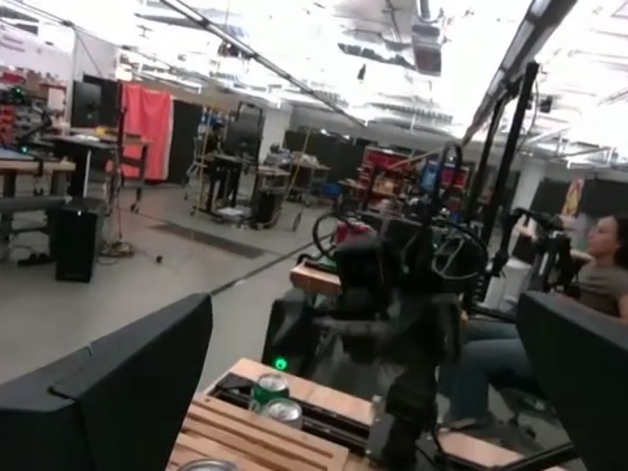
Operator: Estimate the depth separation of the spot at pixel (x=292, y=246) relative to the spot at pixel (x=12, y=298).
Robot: About 2.45 m.
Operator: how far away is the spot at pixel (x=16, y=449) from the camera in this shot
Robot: About 0.05 m.
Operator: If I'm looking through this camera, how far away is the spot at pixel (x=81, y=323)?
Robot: About 2.75 m.
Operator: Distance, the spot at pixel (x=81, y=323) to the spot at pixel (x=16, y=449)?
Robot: About 3.11 m.
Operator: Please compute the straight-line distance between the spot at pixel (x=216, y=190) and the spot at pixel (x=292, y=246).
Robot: About 1.53 m.
